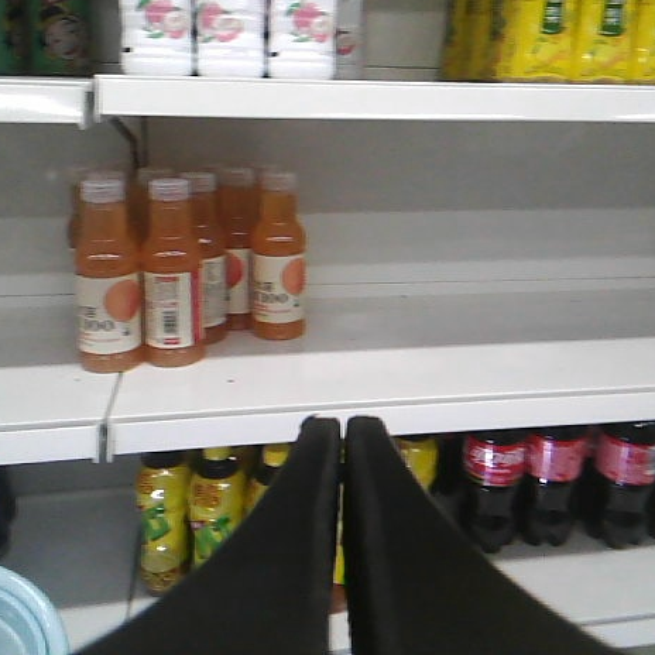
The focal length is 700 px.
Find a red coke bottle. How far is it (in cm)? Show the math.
Location: (493, 453)
Edges: (465, 488), (518, 492)
Size in pixels = sqrt((518 - 465)**2 + (492 - 488)**2) = 53 px
Physical size ~ 6.5 cm
Depth = focal length * physical size / size in pixels = 700 * 6.5 / 53 = 85.8 cm
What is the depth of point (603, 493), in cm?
92.7
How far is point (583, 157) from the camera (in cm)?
98.9
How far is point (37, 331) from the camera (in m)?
0.826
